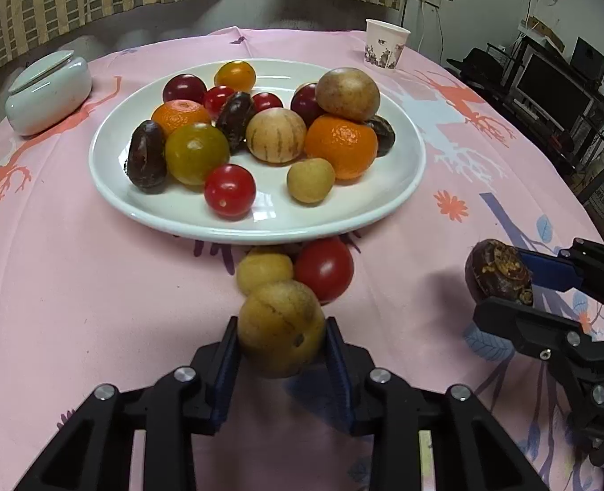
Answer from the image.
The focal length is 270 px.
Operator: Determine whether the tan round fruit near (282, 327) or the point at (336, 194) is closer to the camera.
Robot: The tan round fruit near (282, 327).
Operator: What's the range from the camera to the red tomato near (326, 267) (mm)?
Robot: 124 mm.
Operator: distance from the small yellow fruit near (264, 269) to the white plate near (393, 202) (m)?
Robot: 0.074 m.
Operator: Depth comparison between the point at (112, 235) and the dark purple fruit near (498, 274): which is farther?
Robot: The point at (112, 235).
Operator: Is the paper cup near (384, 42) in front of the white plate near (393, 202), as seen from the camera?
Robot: No.
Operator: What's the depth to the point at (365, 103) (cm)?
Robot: 14.3 cm.
